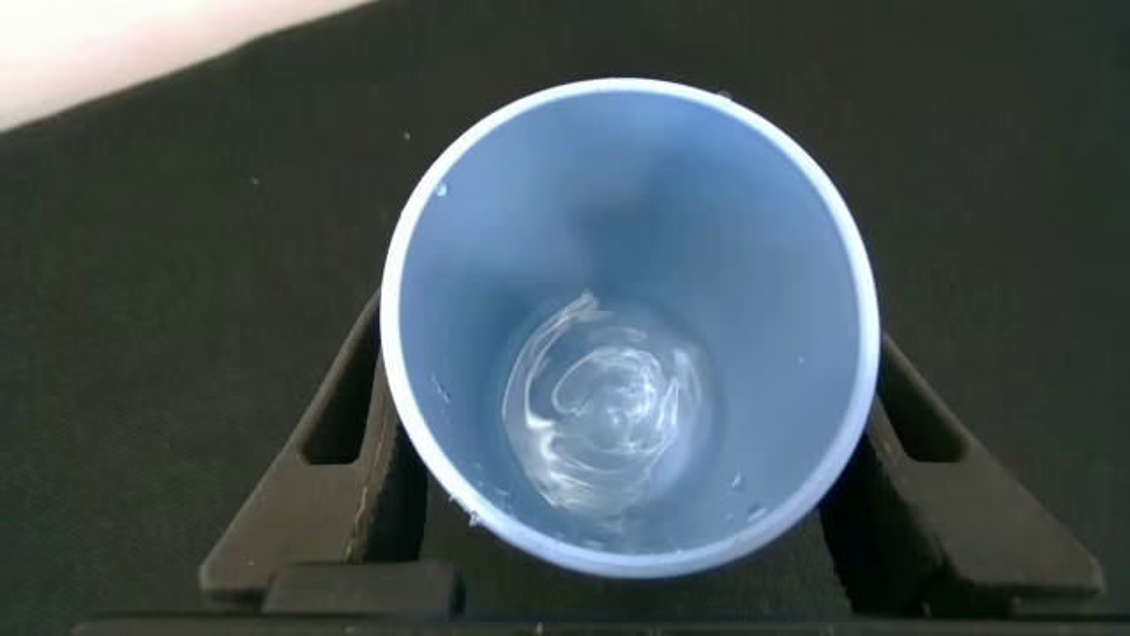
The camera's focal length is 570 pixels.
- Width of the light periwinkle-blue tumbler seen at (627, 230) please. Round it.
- 7 cm
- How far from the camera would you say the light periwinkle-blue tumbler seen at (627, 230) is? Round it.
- 11 cm
